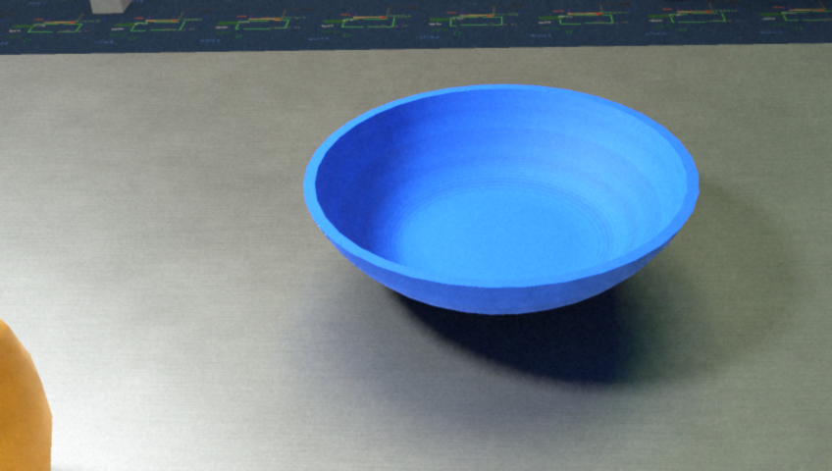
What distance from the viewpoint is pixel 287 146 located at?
352 mm

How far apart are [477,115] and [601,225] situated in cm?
5.4

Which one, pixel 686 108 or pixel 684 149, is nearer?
pixel 684 149

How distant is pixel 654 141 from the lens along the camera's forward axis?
29.5cm

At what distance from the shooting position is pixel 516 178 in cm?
31.8

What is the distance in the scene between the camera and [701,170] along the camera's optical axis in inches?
12.92

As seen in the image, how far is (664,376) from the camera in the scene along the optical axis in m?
0.251

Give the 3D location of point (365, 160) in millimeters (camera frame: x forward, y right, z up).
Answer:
(306, -15, 22)

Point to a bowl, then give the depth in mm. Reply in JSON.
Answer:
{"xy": [500, 195], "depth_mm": 313}

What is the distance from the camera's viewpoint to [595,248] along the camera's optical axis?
0.948 ft

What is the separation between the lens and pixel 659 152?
292 millimetres

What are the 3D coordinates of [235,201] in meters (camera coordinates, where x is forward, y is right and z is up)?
(0.325, -0.055, 0.010)

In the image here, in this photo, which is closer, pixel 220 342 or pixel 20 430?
pixel 20 430

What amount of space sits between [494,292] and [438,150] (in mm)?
88

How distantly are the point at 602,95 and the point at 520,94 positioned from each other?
6.3 cm

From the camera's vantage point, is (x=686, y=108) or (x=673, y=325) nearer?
(x=673, y=325)

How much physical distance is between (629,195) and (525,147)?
39mm

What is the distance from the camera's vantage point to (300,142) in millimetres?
354
